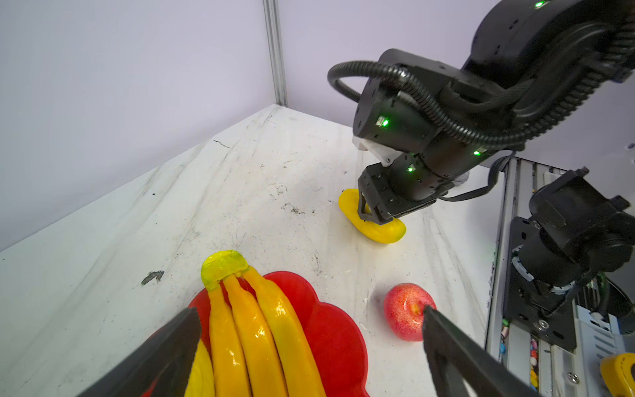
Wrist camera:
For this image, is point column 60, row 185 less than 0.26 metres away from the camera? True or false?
False.

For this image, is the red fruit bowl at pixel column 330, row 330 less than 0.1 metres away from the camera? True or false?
False.

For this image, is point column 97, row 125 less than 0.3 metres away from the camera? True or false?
False.

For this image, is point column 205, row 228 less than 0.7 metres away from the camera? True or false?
True.

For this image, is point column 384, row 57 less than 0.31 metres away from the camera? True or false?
True.

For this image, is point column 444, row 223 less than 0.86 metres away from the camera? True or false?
True.

